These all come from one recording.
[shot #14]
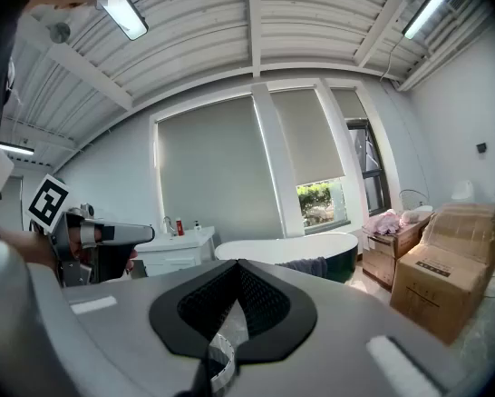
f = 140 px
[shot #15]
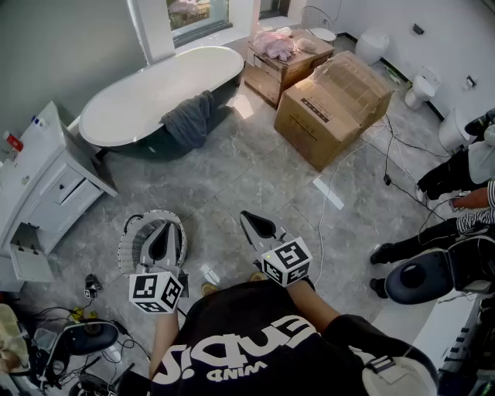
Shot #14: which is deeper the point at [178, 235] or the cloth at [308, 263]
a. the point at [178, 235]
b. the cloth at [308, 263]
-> a
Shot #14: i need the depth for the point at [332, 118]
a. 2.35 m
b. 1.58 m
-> b
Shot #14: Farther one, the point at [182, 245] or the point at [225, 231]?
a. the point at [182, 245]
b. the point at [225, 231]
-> b
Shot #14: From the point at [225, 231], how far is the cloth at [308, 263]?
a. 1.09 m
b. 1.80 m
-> a
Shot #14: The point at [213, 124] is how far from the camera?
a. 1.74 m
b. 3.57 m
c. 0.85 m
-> a
